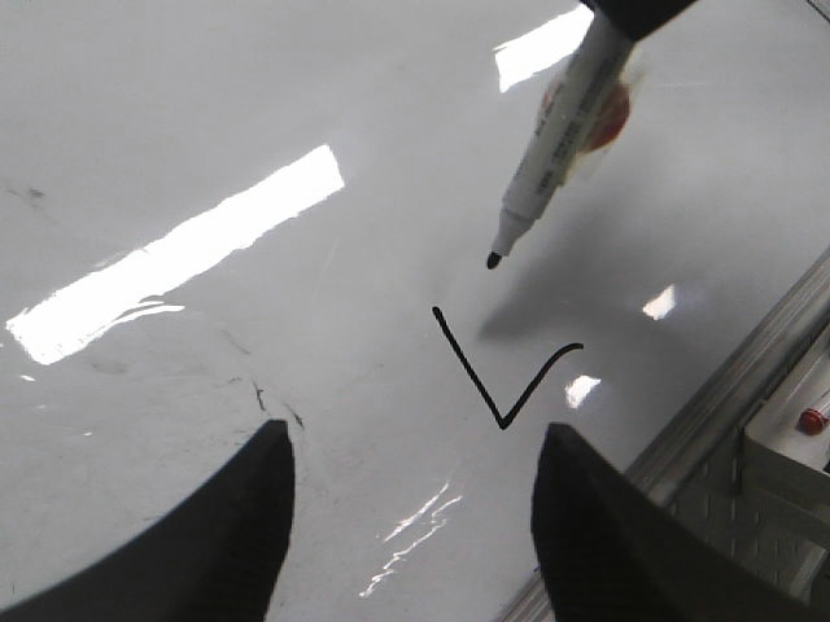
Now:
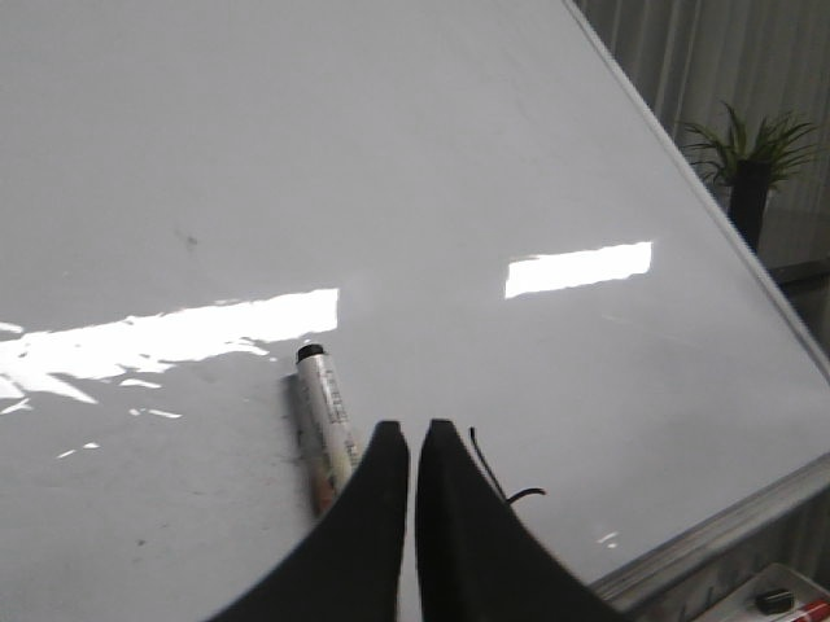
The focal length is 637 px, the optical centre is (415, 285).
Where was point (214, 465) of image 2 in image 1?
[169, 465]
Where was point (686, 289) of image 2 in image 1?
[701, 21]
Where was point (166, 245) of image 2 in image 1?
[5, 209]
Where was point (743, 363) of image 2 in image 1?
[789, 90]
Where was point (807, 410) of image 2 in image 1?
out of view
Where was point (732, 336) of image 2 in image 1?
[768, 61]
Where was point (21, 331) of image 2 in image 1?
out of view
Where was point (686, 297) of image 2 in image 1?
[703, 31]
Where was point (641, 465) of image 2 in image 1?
[695, 264]
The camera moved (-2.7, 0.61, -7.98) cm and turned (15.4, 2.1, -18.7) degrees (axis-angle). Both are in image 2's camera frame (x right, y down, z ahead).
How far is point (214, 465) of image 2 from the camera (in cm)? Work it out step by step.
In image 1: (169, 465)
Lens distortion: small
With the camera's turn undone = (169, 465) rotated by (-15.4, -2.1, 18.7) degrees = (34, 563)
Shift in x = 34 - 214 = -180 px
Pixels from centre = 34 - 415 = -381 px
Depth = (focal length * move right - pixels from centre * move ahead) / shift = (637 * (-2.7) - (-381) * (-7.98)) / (-180) = (-1719.9 - 3040.38) / (-180) = -4760.28 / (-180) = 26.4 cm
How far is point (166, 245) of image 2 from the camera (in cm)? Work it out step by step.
In image 1: (5, 209)
Lens distortion: small
With the camera's turn undone = (5, 209) rotated by (-15.4, -2.1, 18.7) degrees = (1, 246)
Shift in x = 1 - 166 = -165 px
Pixels from centre = 1 - 415 = -414 px
Depth = (focal length * move right - pixels from centre * move ahead) / shift = (637 * (-2.7) - (-414) * (-7.98)) / (-165) = (-1719.9 - 3303.72) / (-165) = -5023.62 / (-165) = 30.4 cm
